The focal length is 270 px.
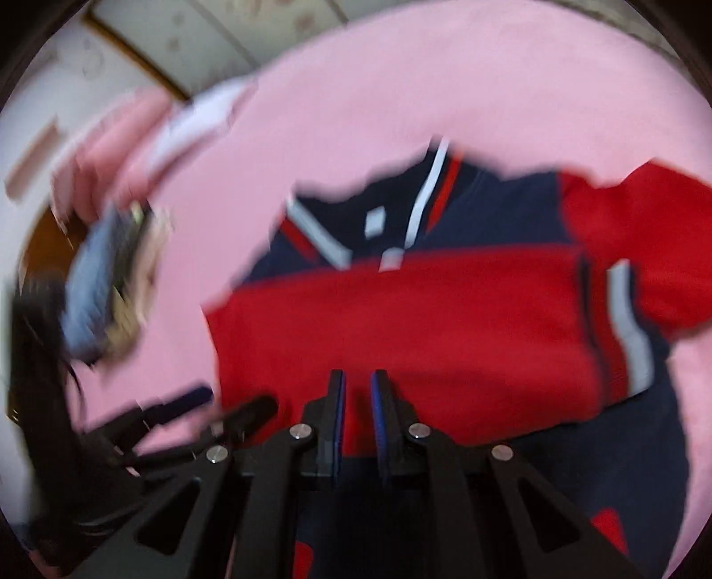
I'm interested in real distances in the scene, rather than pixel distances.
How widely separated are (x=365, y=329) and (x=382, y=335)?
1.1 centimetres

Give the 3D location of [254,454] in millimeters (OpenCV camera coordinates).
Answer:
(-31, 45, 70)

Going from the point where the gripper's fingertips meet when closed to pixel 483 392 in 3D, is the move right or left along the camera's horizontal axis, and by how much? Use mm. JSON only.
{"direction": "right", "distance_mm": 56}

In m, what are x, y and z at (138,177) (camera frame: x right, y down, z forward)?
(-0.822, -0.480, 0.692)

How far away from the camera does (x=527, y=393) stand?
100mm

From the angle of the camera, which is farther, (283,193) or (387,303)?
(283,193)

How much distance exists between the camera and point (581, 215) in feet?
0.388

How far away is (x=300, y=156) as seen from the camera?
283 mm

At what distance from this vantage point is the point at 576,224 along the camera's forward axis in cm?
11.8

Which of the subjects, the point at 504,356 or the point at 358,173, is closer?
the point at 504,356

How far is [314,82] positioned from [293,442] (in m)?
0.611

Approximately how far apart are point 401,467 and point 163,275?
46.6 centimetres

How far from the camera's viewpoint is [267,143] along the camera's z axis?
35.7 centimetres

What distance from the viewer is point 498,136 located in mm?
171

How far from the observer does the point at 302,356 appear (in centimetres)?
16.8

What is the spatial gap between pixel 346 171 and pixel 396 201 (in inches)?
3.22

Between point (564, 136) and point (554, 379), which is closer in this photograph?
point (554, 379)

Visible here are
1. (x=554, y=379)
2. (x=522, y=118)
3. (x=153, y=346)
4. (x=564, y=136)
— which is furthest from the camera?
(x=153, y=346)

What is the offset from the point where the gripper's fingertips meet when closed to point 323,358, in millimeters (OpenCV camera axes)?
(-21, -5, 30)

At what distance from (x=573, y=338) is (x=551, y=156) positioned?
0.466 feet

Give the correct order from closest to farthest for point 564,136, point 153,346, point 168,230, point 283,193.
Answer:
point 564,136 < point 283,193 < point 153,346 < point 168,230

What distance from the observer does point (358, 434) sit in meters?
0.132

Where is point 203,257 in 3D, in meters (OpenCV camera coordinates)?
(-0.196, -0.061, 0.306)

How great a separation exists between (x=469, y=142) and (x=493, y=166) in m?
0.037

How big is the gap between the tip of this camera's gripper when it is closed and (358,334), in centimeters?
3.1

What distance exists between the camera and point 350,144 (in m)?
0.247

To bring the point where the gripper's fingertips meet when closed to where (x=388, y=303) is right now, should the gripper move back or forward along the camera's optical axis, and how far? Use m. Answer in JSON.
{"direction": "forward", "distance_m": 0.022}
